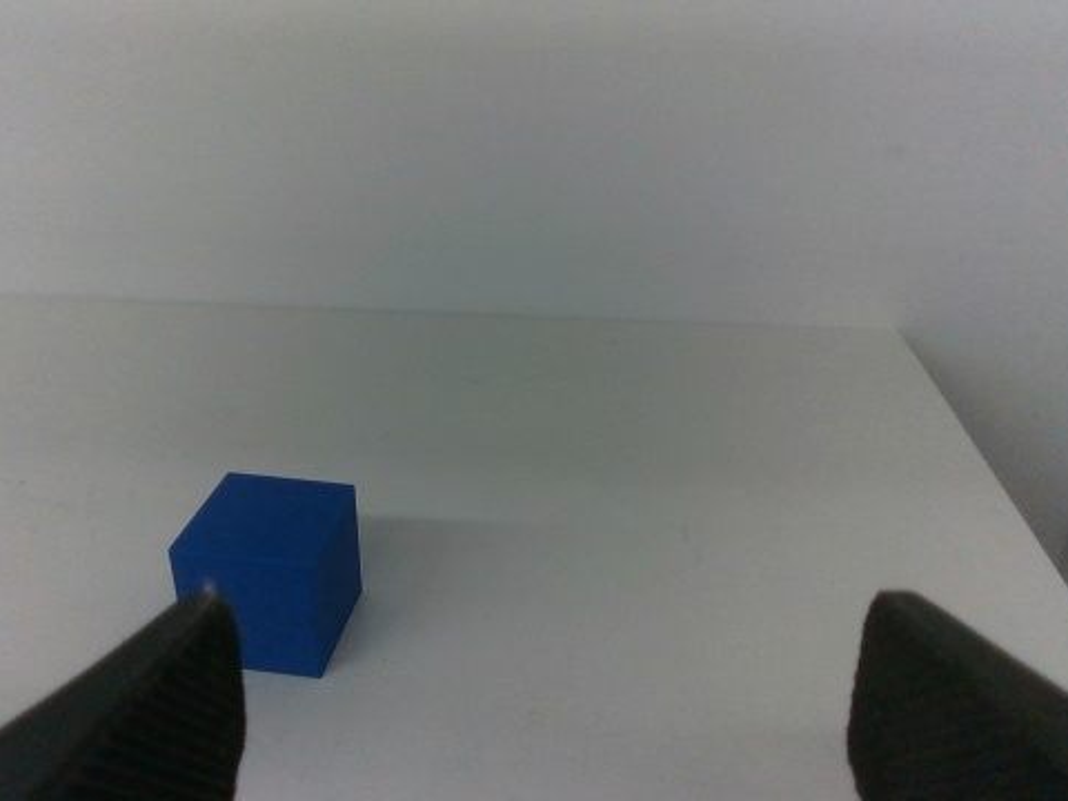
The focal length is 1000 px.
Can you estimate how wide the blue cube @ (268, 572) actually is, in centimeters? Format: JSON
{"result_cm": 7.4}
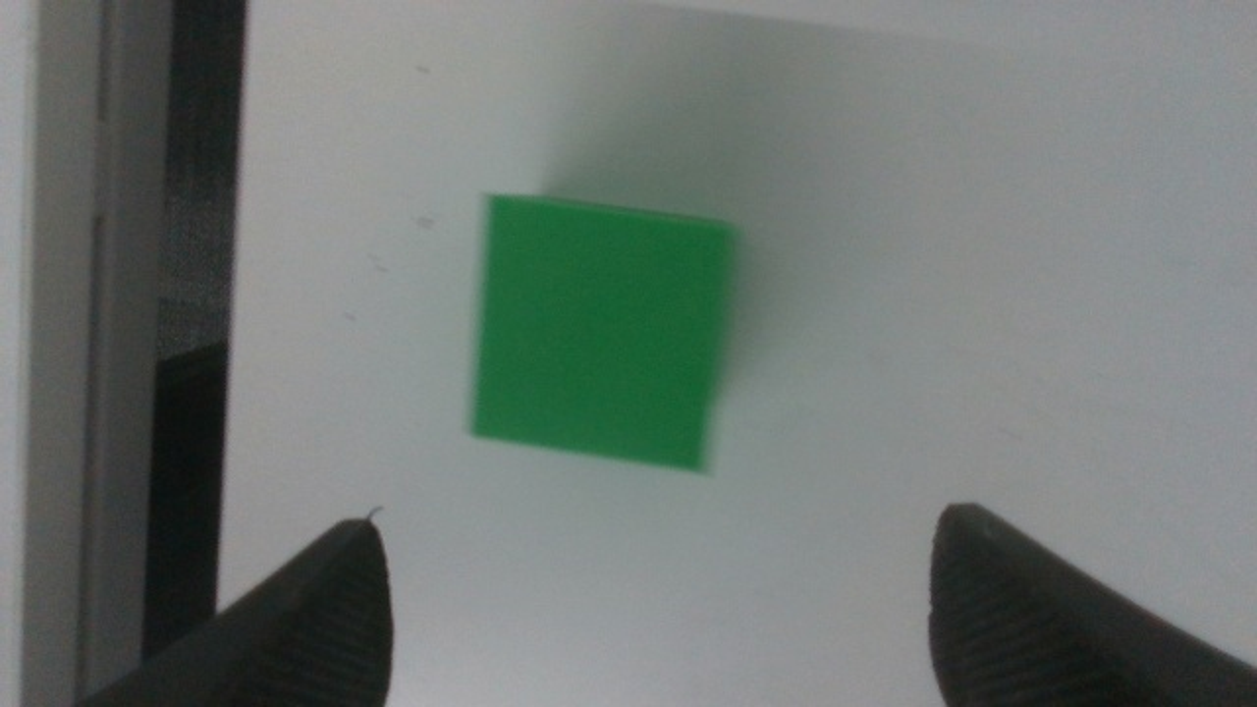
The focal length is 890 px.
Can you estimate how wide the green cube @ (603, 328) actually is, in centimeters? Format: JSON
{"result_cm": 5.2}
